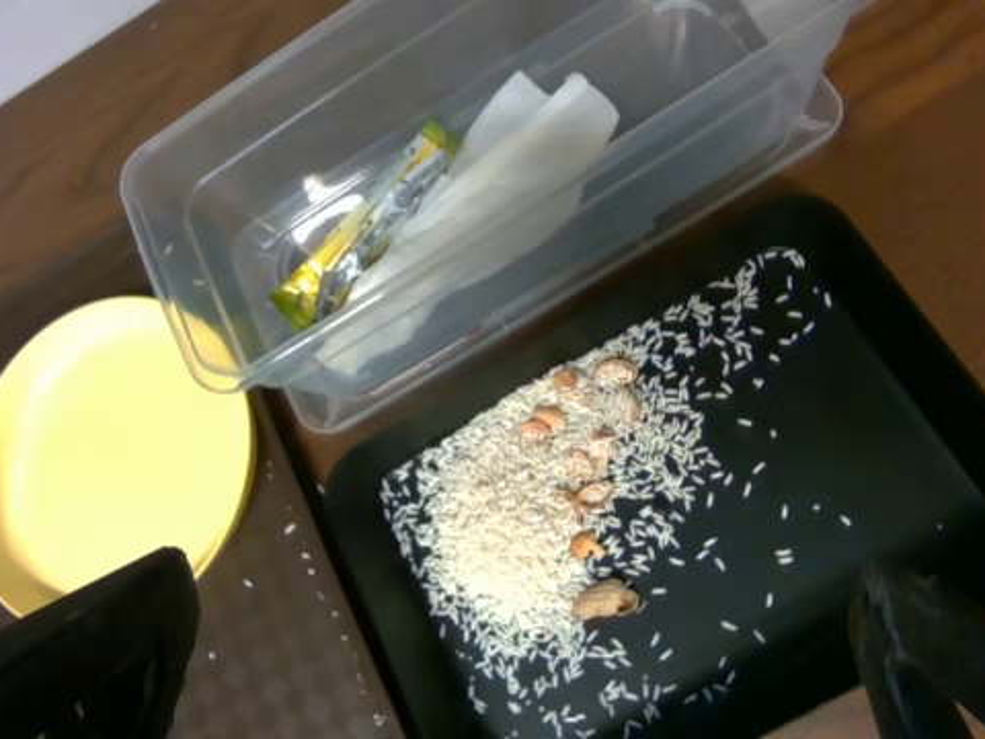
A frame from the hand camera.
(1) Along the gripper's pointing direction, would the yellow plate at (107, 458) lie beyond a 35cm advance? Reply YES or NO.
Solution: NO
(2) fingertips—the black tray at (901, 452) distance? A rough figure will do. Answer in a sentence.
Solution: The separation between the fingertips and the black tray at (901, 452) measures 27cm.
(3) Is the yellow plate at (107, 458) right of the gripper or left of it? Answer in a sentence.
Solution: The yellow plate at (107, 458) is positioned to the gripper's left.
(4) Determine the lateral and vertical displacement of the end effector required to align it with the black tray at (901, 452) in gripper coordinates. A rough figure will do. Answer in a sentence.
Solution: To center the black tray at (901, 452) on the tool axis, the gripper moves 17cm to the right and 9cm down.
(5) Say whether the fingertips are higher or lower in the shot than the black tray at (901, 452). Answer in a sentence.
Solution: In the shot, the fingertips appear lower than the black tray at (901, 452).
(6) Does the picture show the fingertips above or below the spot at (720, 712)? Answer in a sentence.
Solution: In the picture, the fingertips are above the spot at (720, 712).
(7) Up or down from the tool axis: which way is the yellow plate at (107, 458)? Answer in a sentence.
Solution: In the end effector's frame, pointing straight at the yellow plate at (107, 458) requires the gripper to move down.
